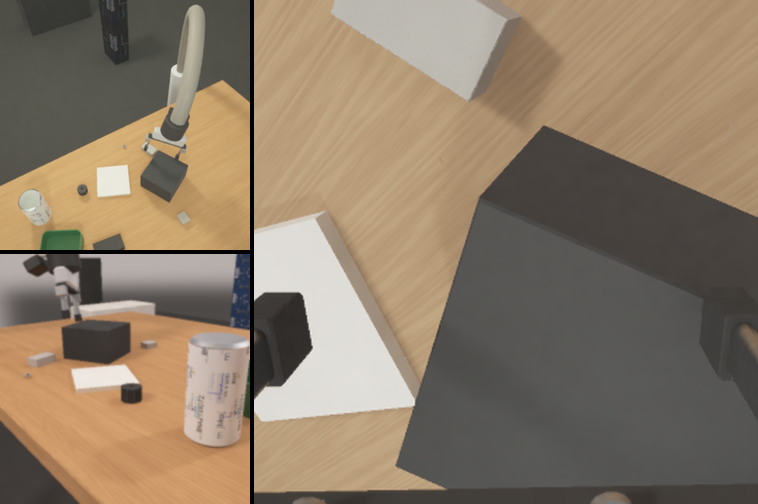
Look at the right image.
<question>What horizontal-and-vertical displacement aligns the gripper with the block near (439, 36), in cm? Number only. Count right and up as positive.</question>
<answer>[-2.4, 6.6]</answer>
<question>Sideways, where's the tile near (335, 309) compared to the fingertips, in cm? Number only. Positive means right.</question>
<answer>-8.9</answer>
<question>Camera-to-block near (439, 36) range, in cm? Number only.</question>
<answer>16.5</answer>
